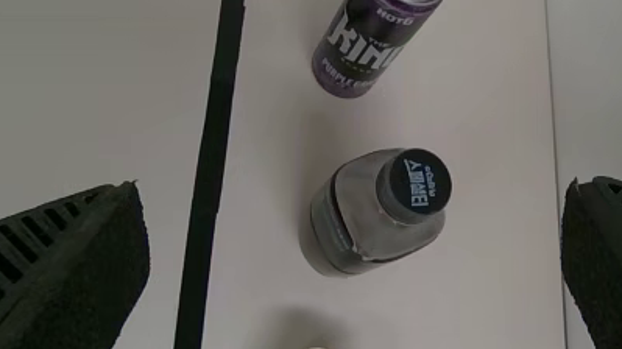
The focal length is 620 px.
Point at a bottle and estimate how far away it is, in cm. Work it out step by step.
Location: (378, 212)
Opposite edges: (362, 156), (401, 256)
Apparent span = sqrt((401 - 362)^2 + (256 - 156)^2) = 107 px
Real span ≈ 6.4 cm
Distance = focal length * real span / apparent span = 620 * 6.4 / 107 = 37.1 cm
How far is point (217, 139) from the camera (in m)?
0.471
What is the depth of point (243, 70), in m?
0.496
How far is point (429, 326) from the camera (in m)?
0.489
